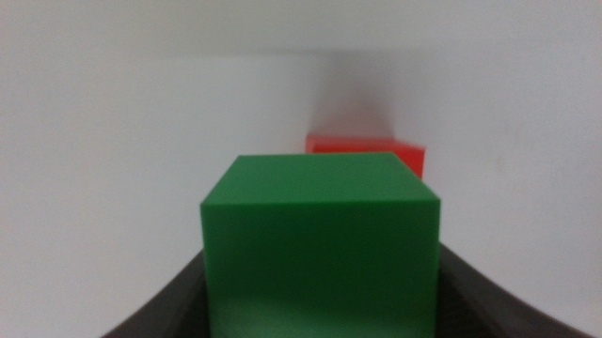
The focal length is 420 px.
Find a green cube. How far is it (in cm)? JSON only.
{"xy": [321, 221], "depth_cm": 9.8}
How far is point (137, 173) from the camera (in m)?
0.232
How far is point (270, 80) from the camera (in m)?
0.226
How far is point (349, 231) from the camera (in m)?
0.099
